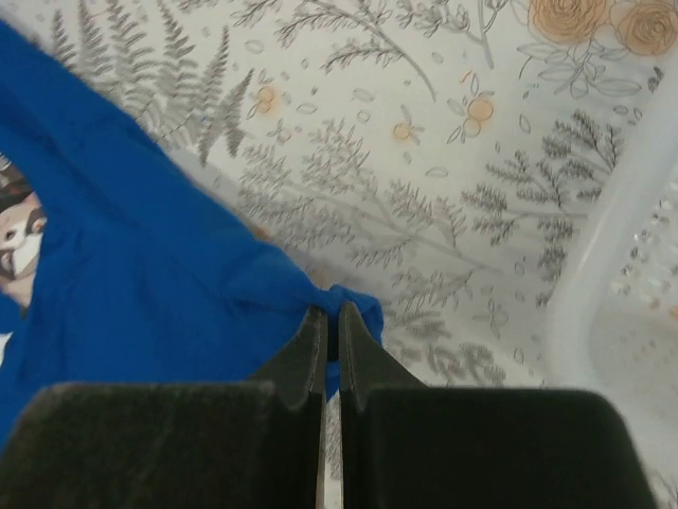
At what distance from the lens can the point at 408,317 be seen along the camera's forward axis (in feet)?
0.780

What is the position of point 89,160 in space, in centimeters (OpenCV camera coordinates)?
(-14.2, -5.6, 23.4)

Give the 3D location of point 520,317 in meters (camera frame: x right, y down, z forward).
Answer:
(0.101, 0.032, 0.230)

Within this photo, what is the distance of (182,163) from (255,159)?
4.5 centimetres

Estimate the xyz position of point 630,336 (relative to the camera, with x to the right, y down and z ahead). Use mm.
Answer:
(158, 42, 223)

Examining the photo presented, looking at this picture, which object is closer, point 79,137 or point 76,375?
point 79,137

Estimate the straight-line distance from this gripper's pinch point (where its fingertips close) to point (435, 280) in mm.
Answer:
101

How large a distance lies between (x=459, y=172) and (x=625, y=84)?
0.092 metres

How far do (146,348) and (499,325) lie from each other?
0.687ft

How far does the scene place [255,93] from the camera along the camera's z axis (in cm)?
23.3

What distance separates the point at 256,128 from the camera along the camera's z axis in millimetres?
235

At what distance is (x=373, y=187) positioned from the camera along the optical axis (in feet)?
0.759

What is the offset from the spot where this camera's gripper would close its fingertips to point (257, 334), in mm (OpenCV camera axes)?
(-45, 23, 86)

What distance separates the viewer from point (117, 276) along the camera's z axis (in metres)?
0.251

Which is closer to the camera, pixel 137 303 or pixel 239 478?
pixel 239 478

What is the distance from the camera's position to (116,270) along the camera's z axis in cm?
25.1

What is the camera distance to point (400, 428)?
3.2cm

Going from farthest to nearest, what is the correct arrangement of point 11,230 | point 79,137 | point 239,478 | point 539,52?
point 11,230 > point 79,137 > point 539,52 > point 239,478

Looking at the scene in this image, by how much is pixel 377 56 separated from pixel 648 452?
26.5 centimetres

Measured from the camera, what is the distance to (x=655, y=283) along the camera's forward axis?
0.715 feet

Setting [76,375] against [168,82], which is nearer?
[168,82]

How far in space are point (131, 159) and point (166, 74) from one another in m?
0.053

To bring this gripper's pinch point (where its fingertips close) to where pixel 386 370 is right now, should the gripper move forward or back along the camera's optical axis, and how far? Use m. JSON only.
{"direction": "back", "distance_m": 0.063}

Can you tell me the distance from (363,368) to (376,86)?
0.592ft

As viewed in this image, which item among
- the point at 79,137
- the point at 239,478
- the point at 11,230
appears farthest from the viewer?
the point at 11,230

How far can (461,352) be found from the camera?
0.236 m

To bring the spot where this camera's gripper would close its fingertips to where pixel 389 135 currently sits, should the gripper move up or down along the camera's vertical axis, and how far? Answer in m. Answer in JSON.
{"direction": "up", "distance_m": 0.087}
